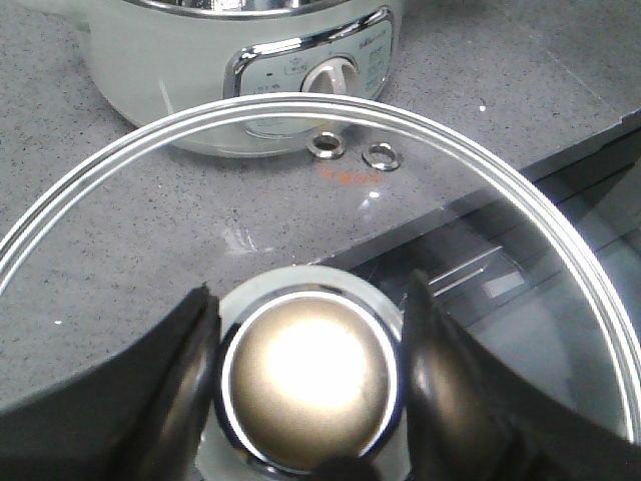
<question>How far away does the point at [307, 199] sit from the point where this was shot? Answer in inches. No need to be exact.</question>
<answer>Depth: 14 in.</answer>
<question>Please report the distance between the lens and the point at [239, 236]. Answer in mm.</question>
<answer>It's roughly 343 mm from the lens.</answer>
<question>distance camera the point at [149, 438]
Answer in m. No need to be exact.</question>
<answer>That's 0.07 m.</answer>
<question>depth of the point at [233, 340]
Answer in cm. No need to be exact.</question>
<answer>Somewhere near 11 cm.</answer>
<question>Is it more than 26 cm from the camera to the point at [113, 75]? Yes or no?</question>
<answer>yes</answer>
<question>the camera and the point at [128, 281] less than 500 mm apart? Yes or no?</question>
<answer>yes</answer>
